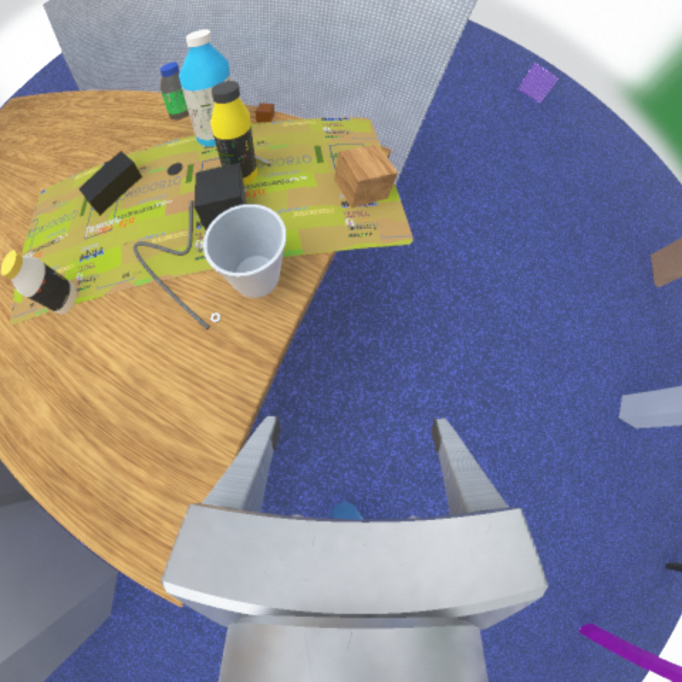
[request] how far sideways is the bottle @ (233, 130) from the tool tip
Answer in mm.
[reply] Left 138 mm
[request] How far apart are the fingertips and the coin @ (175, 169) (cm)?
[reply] Roughly 44.9 cm
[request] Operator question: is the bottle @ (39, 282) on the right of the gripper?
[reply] Nope
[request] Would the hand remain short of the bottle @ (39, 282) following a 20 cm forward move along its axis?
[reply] Nope
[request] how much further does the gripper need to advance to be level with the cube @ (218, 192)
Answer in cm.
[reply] Roughly 23.3 cm
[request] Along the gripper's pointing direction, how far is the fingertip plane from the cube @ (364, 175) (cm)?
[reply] Roughly 27.7 cm
